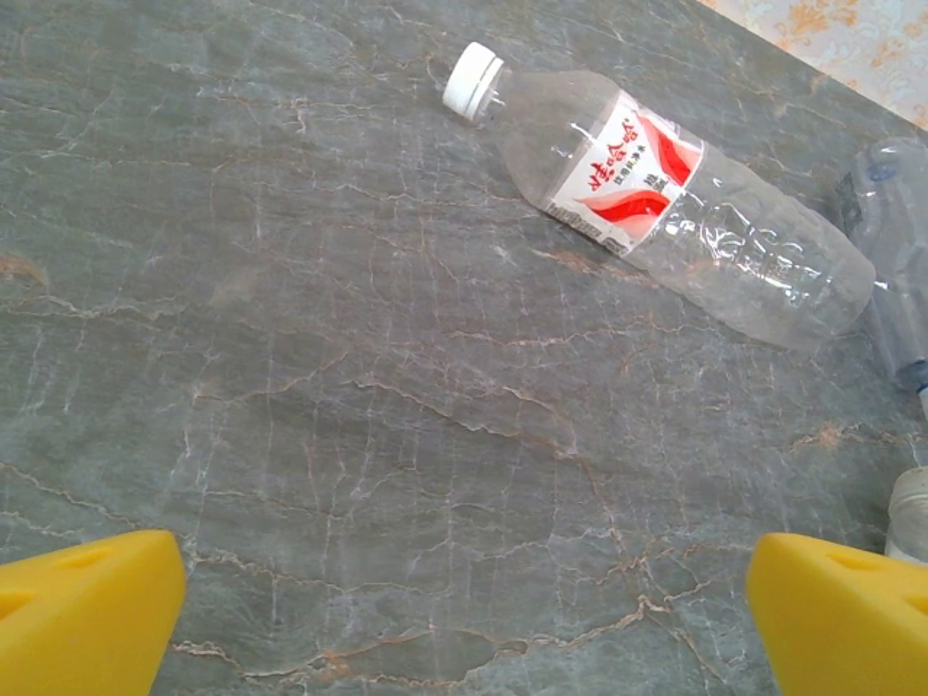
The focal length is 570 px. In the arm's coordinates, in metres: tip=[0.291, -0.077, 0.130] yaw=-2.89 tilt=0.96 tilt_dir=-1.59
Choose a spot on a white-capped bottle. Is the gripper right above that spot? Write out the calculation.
White-capped bottle: pixel (590, 155)
Where the gripper would land: (342, 597)
Offset right in the image ~ 0.085 m
Offset up in the image ~ 0.179 m
Image right, in the arm's axes = (cos(yaw), sin(yaw)) = (cos(-2.89), sin(-2.89)) = (-0.969, -0.249)
Image up, in the arm's axes = (-sin(yaw), cos(yaw)) = (0.249, -0.969)
Move = offset right * image right + offset up * image up = 0.085 * (-0.969, -0.249) + 0.179 * (0.249, -0.969) = (-0.038, -0.195) m
New position = tip + move = (0.291, -0.077) + (-0.038, -0.195) = (0.253, -0.272) m
Length of the move = sqrt((-0.038)**2 + (-0.195)**2) = 0.199 m
Lined up (within 0.02 m)? 0.199 >= 0.02, so no
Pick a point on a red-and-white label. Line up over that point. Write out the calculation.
Red-and-white label: pixel (635, 167)
Where the gripper would land: (342, 597)
Offset right in the image ~ 0.104 m
Offset up in the image ~ 0.173 m
Image right, in the arm's axes = (cos(yaw), sin(yaw)) = (cos(-2.89), sin(-2.89)) = (-0.969, -0.249)
Image up, in the arm's axes = (-sin(yaw), cos(yaw)) = (0.249, -0.969)
Move = offset right * image right + offset up * image up = 0.104 * (-0.969, -0.249) + 0.173 * (0.249, -0.969) = (-0.058, -0.194) m
New position = tip + move = (0.291, -0.077) + (-0.058, -0.194) = (0.233, -0.271) m
Length of the move = sqrt((-0.058)**2 + (-0.194)**2) = 0.202 m
Lined up to begin with (within 0.02 m)? 0.202 >= 0.02, so no
